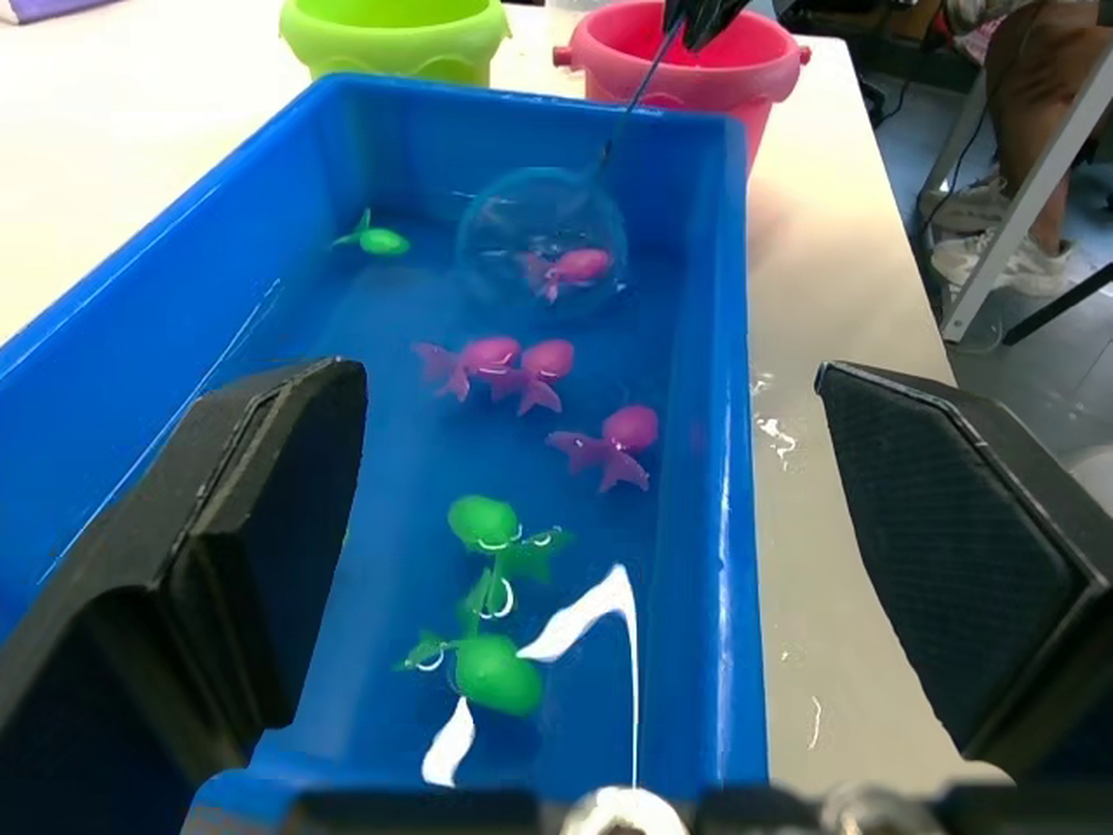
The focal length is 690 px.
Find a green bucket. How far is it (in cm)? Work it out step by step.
Pixel: (419, 39)
Edge pixels: (287, 43), (499, 43)
Size in the image = 499 - 287 = 212 px
True size ≈ 10.2 cm
Depth = focal length * true size / size in the image = 690 * 10.2 / 212 = 33.2 cm
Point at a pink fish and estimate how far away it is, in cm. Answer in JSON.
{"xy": [632, 427], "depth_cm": 22.9}
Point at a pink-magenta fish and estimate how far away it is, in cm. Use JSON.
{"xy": [546, 360], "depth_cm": 25.3}
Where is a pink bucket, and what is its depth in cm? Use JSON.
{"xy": [748, 70], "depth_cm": 29.9}
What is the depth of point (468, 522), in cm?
19.3
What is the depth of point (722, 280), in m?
0.20
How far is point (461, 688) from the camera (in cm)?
16.7
